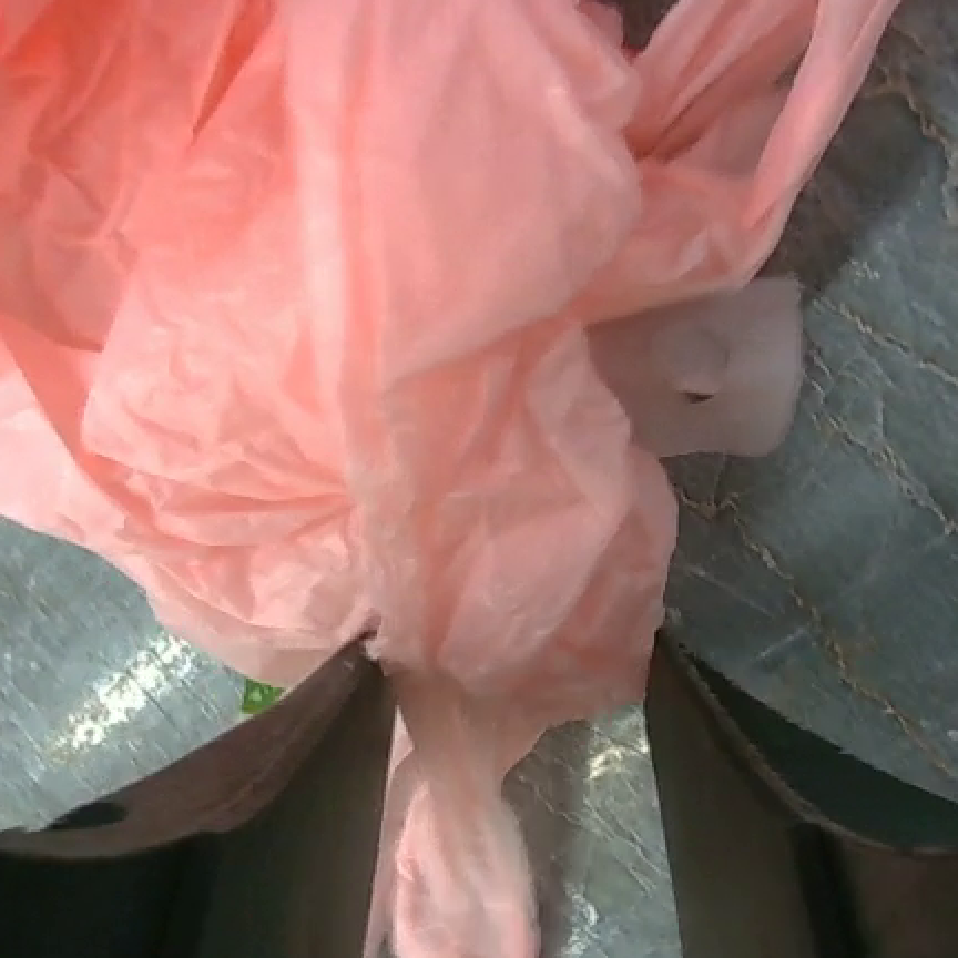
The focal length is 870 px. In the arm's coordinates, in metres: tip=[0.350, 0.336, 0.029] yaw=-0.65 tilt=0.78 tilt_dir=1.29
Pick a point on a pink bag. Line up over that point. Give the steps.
Pink bag: at (242, 289)
Going straight down, the gripper lands at: (521, 650)
Gap right in the picture ≈ -0.033 m
Gap up in the picture ≈ 0.059 m
Picture right, in the arm's axes = (cos(yaw), sin(yaw)) = (cos(-0.65), sin(-0.65)) = (0.796, -0.605)
Picture up, in the arm's axes = (-sin(yaw), cos(yaw)) = (0.605, 0.796)
Move = gap right × picture right + gap up × picture up = -0.033 × (0.796, -0.605) + 0.059 × (0.605, 0.796) = (0.009, 0.067) m
Target = tip + move = (0.350, 0.336) + (0.009, 0.067) = (0.359, 0.403) m
Distance to move = √(0.009² + 0.067²) = 0.068 m
Lined up before the move (within 0.02 m)? 0.068 ≥ 0.02, so no
